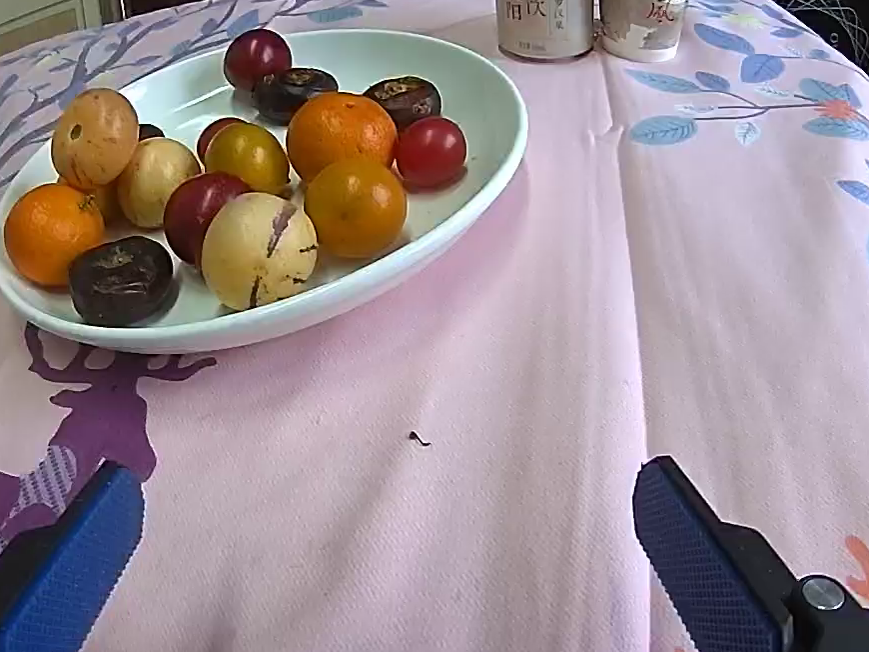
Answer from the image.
Reading the scene left to right like a line of text, which comes first, the dark fruit seen at (123, 280) or the red tomato seen at (434, 144)?
Answer:
The dark fruit.
To move the dark fruit seen at (123, 280) away from the middle of the image, do I slide it left or right?
Answer:
Left.
Measuring sideways from the white plate seen at (184, 95), which edge of the frame, right or left, could a ruler reach in the shortest distance?
Answer:
Left.
Should a rope on the white plate seen at (184, 95) be pulled rightwards to centre it in the frame?
Answer:
Yes.
